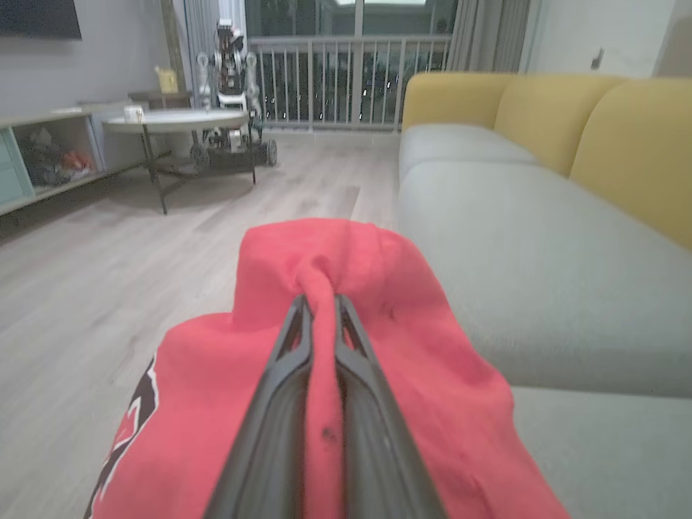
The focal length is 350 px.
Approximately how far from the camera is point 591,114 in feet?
4.47

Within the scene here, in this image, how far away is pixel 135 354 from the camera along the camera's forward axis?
35.61 inches

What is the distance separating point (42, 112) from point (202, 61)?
1073 millimetres

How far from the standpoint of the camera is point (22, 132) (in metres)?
1.79

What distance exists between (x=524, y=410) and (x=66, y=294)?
1404 millimetres

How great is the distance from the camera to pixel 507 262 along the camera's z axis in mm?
653

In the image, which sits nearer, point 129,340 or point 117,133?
point 129,340

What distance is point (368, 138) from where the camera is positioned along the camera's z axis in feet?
12.30

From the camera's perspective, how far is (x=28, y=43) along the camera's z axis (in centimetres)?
178.6

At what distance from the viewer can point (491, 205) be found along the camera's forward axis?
911mm

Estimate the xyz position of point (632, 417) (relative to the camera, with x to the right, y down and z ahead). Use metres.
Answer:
(0.281, 0.155, 0.347)

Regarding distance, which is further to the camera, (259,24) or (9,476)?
(259,24)

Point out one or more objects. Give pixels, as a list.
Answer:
- red garment [363, 288]

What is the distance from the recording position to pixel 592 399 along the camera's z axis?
38.0 cm

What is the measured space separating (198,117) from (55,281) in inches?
43.65

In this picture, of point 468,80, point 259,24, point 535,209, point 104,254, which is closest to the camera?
point 535,209

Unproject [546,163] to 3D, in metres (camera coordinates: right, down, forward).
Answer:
(0.892, -0.428, 1.637)

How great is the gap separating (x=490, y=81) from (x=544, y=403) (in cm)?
260.0
